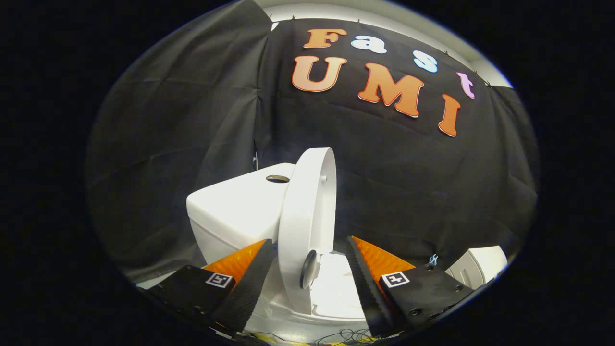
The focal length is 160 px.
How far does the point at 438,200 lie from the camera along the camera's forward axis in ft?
2.77

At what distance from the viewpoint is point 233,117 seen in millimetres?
783

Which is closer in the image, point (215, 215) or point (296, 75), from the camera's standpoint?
point (215, 215)

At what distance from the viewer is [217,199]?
18.7 cm

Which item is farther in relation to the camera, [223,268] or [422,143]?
[422,143]

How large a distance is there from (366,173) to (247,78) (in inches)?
42.68

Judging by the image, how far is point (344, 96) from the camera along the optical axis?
85.0 cm

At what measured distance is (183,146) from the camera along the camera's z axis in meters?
0.54

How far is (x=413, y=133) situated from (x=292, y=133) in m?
0.83

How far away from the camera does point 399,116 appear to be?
0.79 metres

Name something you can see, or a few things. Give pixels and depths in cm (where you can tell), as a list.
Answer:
- white tank [235, 212]: 16.9 cm
- dark round bumper [308, 269]

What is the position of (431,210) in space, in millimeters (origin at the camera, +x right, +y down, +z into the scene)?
(908, 300, 878)

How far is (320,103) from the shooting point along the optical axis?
36.04 inches

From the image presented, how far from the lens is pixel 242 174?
97.9 cm

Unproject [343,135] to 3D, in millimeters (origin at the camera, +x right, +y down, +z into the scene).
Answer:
(203, -296, 944)

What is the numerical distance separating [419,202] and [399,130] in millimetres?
589

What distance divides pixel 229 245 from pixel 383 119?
39.60 inches

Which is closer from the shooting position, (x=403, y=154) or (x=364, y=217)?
(x=403, y=154)
